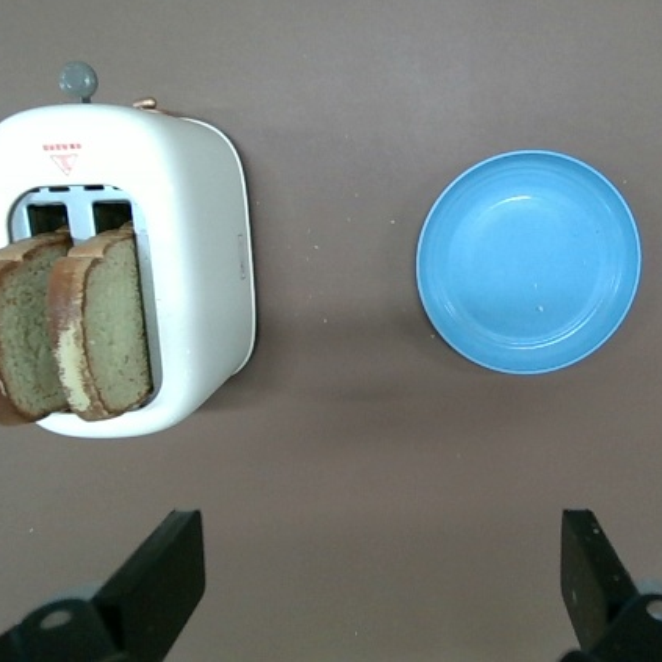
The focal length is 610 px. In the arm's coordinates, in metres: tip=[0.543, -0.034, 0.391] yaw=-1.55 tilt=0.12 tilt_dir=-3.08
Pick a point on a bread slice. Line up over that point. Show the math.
Bread slice: at (2, 332)
Where the gripper would land: (409, 272)
Gap right in the picture ≈ -0.220 m
Gap up in the picture ≈ 0.009 m (measured in the arm's xy plane; from this camera angle, the point appears below the landing spot)
Picture right, in the arm's axes = (cos(yaw), sin(yaw)) = (cos(-1.55), sin(-1.55)) = (0.021, -1.000)
Picture up, in the arm's axes = (-sin(yaw), cos(yaw)) = (1.000, 0.021)
Move = gap right * picture right + gap up * picture up = -0.220 * (0.021, -1.000) + 0.009 * (1.000, 0.021) = (0.004, 0.220) m
Target = tip + move = (0.543, -0.034) + (0.004, 0.220) = (0.547, 0.186) m
Length of the move = sqrt(0.004^2 + 0.220^2) = 0.220 m
Already lined up (within 0.02 m)? 0.220 >= 0.02, so no
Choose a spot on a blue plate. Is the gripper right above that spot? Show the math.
Blue plate: at (531, 240)
Where the gripper would land: (409, 272)
Gap right in the picture ≈ 0.111 m
Gap up in the picture ≈ 0.028 m
Picture right, in the arm's axes = (cos(yaw), sin(yaw)) = (cos(-1.55), sin(-1.55)) = (0.021, -1.000)
Picture up, in the arm's axes = (-sin(yaw), cos(yaw)) = (1.000, 0.021)
Move = gap right * picture right + gap up * picture up = 0.111 * (0.021, -1.000) + 0.028 * (1.000, 0.021) = (0.030, -0.110) m
Target = tip + move = (0.543, -0.034) + (0.030, -0.110) = (0.573, -0.144) m
Length of the move = sqrt(0.030^2 + (-0.110)^2) = 0.114 m
Lined up (within 0.02 m)? 0.114 >= 0.02, so no
